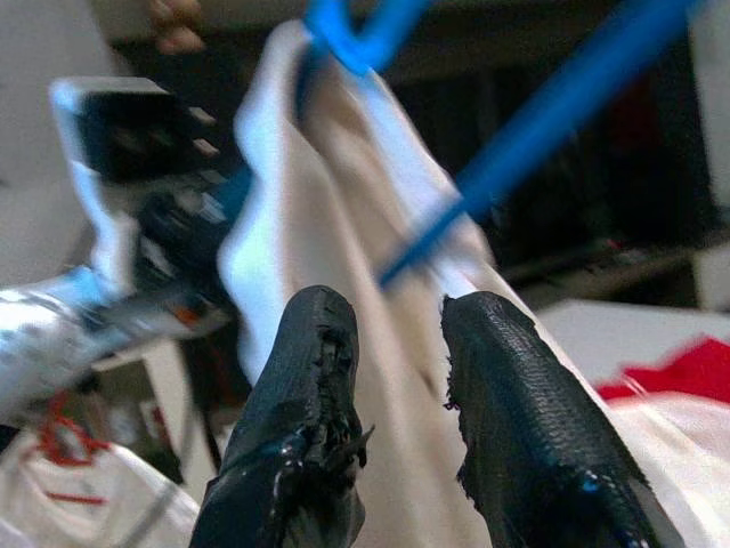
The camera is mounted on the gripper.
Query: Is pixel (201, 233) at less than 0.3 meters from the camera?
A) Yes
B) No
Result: A
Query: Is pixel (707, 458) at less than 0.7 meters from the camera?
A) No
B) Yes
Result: B
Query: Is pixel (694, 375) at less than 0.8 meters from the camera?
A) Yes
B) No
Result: A
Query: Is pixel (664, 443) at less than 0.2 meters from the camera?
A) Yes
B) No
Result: B
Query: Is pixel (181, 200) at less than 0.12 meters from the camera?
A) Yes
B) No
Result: B
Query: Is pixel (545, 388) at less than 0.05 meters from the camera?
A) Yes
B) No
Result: B
